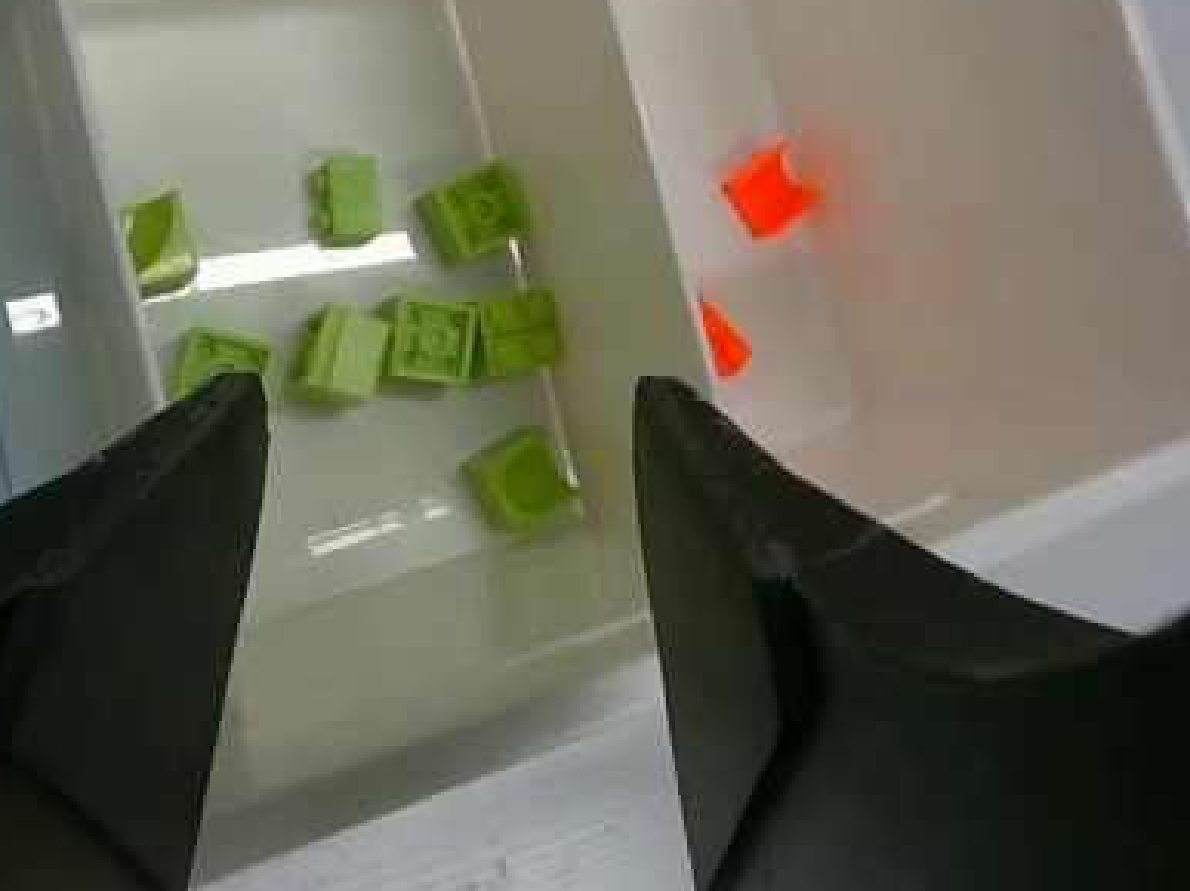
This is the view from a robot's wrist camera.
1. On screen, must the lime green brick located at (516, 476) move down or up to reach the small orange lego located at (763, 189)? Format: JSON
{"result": "up"}
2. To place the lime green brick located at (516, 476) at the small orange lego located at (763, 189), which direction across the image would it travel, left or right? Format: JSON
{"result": "right"}
